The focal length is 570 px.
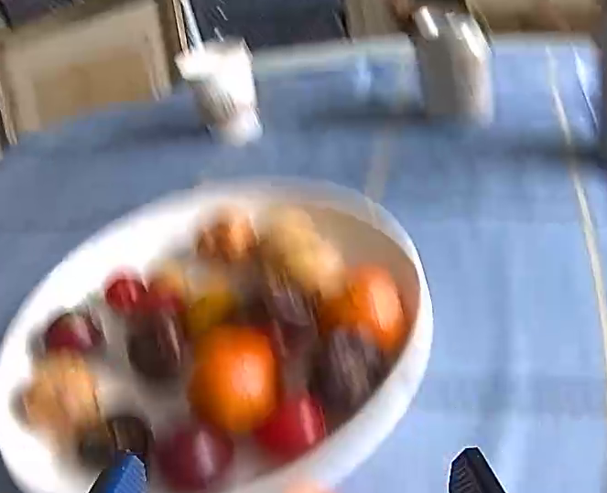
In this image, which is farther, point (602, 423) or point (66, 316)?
point (66, 316)

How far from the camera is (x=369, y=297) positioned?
269mm

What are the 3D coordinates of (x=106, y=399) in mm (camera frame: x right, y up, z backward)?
(-113, -86, -302)

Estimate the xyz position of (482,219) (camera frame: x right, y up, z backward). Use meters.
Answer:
(0.121, 0.020, -0.372)

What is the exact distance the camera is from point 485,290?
319mm

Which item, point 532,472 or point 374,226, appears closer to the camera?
point 532,472

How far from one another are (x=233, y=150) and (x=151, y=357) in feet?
0.959

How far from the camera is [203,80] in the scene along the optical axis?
52.6cm

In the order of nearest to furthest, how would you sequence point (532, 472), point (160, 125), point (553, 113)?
point (532, 472)
point (553, 113)
point (160, 125)

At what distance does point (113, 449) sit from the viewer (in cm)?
24.3

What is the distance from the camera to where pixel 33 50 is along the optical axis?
1.403 metres

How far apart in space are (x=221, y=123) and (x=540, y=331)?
15.10 inches

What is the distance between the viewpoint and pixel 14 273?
458mm

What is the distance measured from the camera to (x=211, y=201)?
400 mm

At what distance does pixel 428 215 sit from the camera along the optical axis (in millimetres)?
388

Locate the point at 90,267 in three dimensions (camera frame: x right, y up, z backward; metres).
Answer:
(-0.149, -0.012, -0.377)

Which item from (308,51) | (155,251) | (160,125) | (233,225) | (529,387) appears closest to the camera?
(529,387)

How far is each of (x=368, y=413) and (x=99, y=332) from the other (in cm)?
18.2

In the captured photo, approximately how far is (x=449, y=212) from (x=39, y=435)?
299 mm

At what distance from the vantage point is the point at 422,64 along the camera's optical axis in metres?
0.473

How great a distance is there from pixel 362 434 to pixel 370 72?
47.2cm

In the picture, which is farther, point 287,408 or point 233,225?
point 233,225

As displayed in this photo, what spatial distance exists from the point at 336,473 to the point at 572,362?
14.0cm
